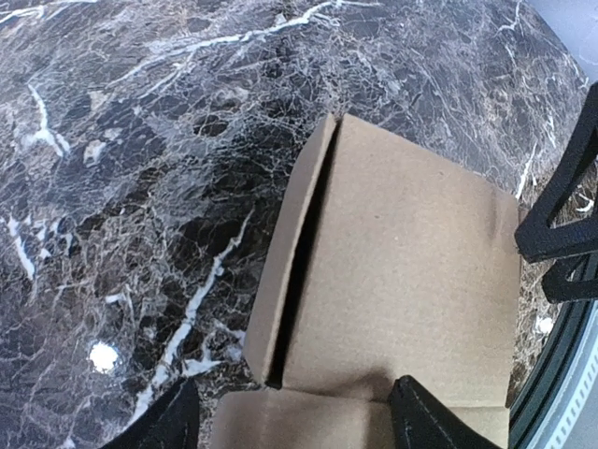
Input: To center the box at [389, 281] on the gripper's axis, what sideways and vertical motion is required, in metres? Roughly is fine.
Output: right by 0.03 metres; up by 0.03 metres
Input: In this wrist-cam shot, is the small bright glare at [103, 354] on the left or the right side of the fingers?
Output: left
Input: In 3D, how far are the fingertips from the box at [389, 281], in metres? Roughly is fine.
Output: 0.05 metres
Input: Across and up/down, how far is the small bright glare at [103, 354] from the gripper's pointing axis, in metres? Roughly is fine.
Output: left by 0.10 metres; down by 0.03 metres
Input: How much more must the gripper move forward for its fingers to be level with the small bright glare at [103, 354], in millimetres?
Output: 35 millimetres
